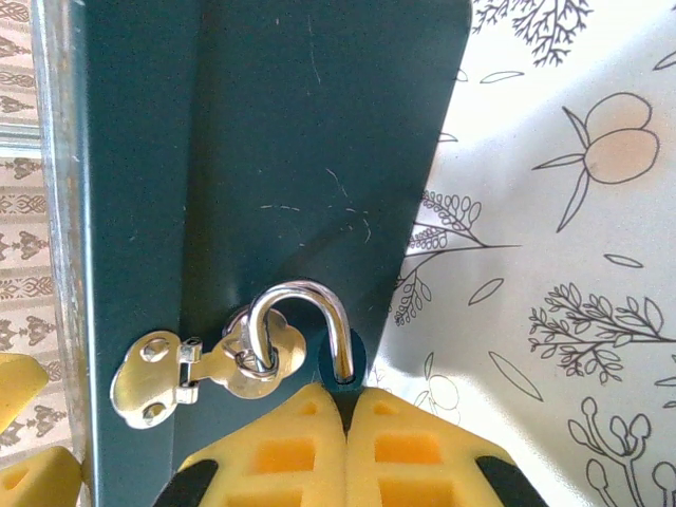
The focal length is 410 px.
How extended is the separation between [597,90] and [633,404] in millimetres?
55

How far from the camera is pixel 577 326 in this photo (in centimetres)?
7.7

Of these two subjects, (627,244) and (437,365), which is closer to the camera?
(627,244)

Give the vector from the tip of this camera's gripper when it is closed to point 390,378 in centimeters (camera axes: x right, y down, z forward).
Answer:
(1.3, 0.1, 2.7)

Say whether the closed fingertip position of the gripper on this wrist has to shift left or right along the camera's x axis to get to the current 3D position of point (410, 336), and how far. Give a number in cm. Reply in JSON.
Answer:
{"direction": "right", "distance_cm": 1.8}

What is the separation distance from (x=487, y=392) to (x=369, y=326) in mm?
36

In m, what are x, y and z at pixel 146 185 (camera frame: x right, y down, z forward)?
(-0.030, -0.011, 0.064)

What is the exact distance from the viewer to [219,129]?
0.222 ft

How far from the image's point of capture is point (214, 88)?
64 millimetres

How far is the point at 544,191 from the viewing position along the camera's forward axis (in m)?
0.080

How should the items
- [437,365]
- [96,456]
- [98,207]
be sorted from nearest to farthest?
[98,207], [96,456], [437,365]

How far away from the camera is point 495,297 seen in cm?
9.0

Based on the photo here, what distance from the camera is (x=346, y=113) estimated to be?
0.265ft

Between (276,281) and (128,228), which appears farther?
(276,281)

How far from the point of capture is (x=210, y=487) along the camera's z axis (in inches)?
2.28

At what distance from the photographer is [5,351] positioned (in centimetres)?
63.6

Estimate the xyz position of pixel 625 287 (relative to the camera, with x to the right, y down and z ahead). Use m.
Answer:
(0.049, 0.006, 0.070)

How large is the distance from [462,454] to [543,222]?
1.80 inches

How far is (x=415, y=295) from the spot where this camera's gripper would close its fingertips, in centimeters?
3.5

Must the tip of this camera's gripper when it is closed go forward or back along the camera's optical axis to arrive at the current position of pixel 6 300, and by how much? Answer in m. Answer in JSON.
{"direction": "forward", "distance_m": 0.558}

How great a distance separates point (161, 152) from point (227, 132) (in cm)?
1.1

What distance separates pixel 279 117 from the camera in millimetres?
73

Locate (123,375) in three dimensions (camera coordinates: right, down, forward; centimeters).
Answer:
(-4.0, 2.2, 7.5)

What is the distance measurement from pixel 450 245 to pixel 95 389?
3.14 inches

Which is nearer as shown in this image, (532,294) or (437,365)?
(532,294)

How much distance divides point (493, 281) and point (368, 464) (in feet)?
0.157

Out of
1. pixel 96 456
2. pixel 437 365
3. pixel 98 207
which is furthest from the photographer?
pixel 437 365
